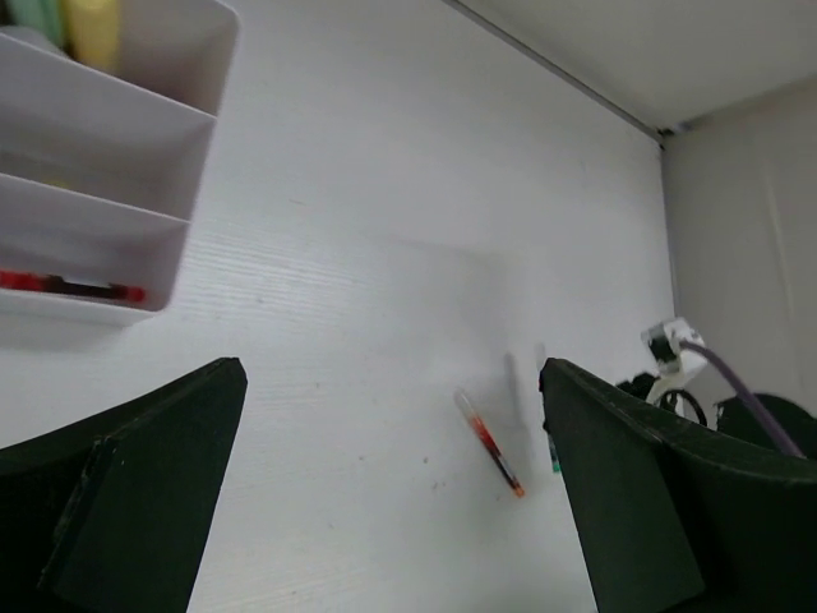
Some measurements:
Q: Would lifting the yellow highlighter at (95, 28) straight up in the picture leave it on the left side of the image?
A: yes
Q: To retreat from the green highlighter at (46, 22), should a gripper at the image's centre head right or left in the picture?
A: right
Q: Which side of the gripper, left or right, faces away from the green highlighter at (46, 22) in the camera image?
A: right
